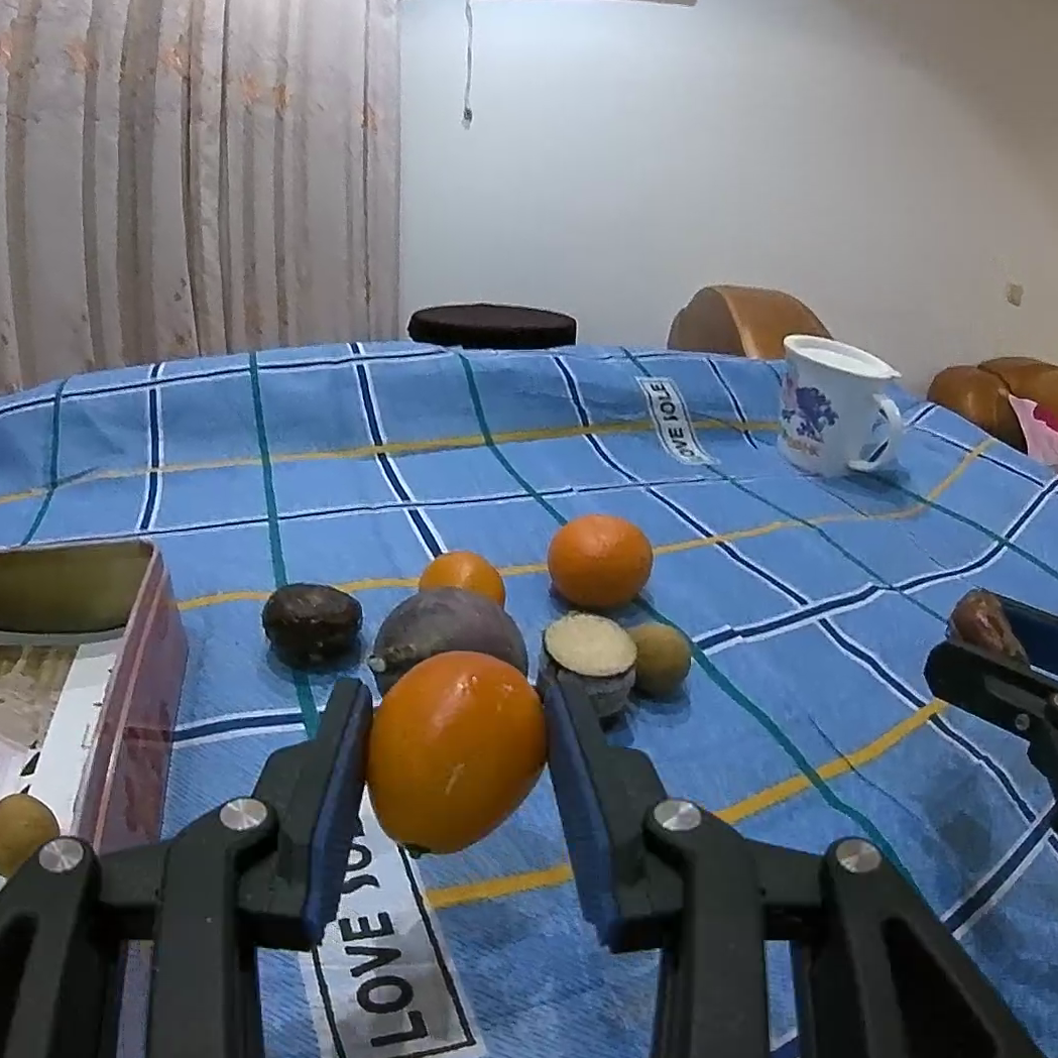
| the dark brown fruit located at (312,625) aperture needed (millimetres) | 38 |
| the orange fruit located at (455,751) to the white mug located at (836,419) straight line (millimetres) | 446 |
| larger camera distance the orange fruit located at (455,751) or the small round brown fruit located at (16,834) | small round brown fruit |
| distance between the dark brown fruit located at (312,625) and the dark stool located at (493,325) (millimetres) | 2016 |
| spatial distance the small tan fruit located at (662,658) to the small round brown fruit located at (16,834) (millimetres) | 219 |
